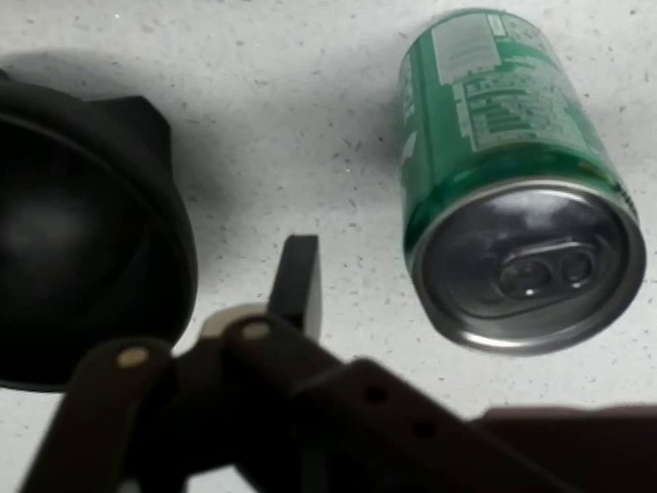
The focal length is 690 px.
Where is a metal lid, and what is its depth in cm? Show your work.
Position in the image: (528, 262)
Opposite edges: (413, 276), (644, 258)
Size in pixels = sqrt((644 - 413)^2 + (276 - 258)^2) = 232 px
Actual size ≈ 5.3 cm
Distance from the camera = focal length * actual size / size in pixels = 690 * 5.3 / 232 = 15.8 cm
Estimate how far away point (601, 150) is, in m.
0.169
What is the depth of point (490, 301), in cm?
16.5
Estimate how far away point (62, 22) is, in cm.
23.9
